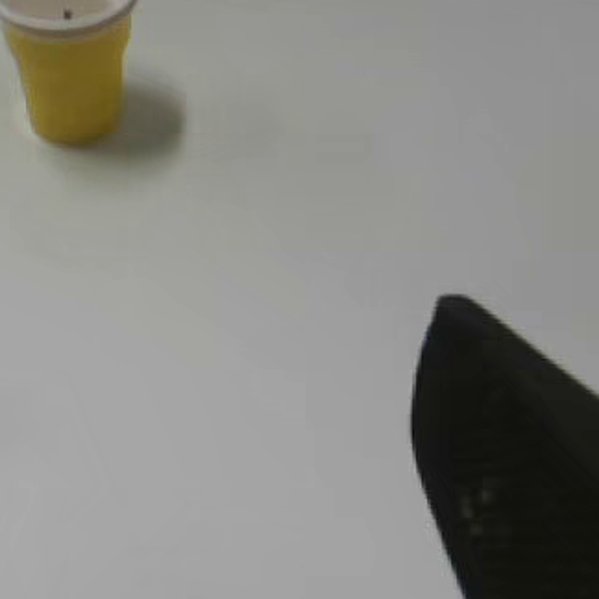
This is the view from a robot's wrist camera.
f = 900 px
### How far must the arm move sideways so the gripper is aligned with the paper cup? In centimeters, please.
left by 4.7 centimetres

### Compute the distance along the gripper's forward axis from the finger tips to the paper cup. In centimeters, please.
29.7 centimetres

